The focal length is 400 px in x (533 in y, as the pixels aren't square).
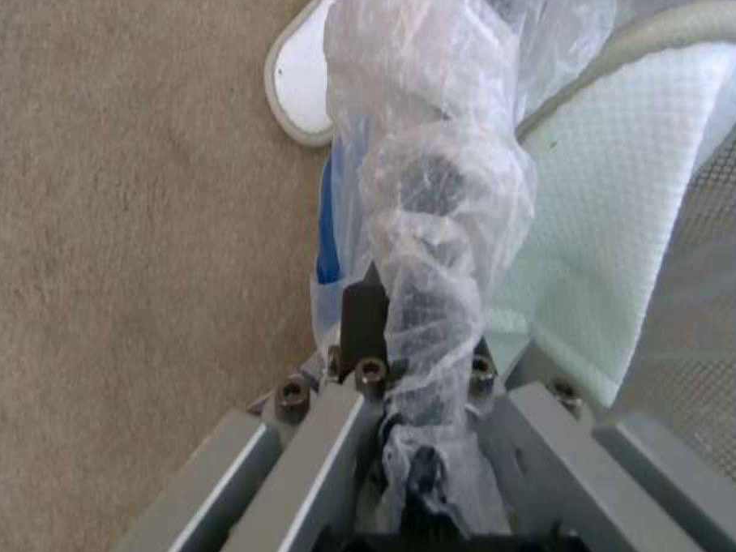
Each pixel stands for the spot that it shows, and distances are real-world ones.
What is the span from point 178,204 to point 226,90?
0.301 ft

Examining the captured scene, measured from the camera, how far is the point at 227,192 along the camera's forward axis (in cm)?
36.1

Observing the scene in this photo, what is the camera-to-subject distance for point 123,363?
12.49 inches

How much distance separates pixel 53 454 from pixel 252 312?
0.558 feet

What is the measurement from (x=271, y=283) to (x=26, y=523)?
8.99 inches

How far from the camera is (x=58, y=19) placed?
314mm

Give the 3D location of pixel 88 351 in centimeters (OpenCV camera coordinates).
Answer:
(-22.2, 4.5, 30.7)

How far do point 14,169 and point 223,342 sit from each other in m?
0.186

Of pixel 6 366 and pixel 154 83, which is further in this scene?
pixel 154 83

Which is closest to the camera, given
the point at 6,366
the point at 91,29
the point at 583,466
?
the point at 583,466

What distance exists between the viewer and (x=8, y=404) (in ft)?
0.939

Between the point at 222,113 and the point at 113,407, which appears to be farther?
the point at 222,113

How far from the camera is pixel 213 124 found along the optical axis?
0.358m

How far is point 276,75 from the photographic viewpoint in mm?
365

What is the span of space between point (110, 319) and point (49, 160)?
104 millimetres

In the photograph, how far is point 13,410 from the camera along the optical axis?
0.942 ft

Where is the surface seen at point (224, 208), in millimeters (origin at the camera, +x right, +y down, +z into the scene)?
(-132, -46, 359)

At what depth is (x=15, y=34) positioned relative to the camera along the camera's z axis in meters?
0.302

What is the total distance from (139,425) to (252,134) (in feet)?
0.706

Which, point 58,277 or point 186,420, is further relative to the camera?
point 186,420

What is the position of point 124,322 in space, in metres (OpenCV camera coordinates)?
(-0.200, 0.028, 0.319)

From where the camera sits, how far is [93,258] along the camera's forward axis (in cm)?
31.2

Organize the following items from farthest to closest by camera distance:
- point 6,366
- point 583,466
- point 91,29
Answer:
point 91,29 → point 6,366 → point 583,466
